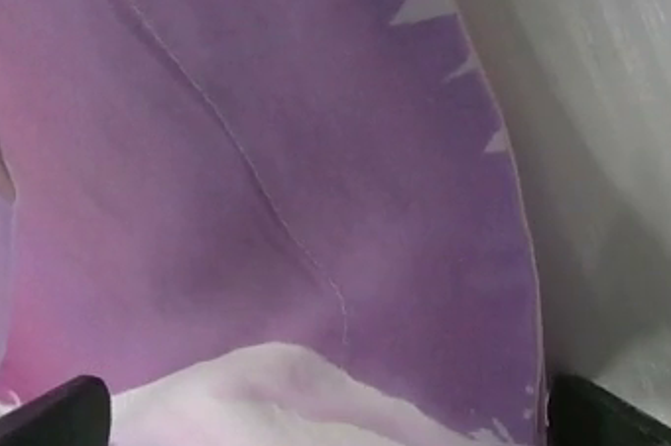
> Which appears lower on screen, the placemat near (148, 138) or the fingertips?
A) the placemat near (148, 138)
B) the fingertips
B
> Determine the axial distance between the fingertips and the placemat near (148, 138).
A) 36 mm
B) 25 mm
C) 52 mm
B
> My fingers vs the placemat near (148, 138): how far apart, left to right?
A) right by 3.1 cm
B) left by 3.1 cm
B
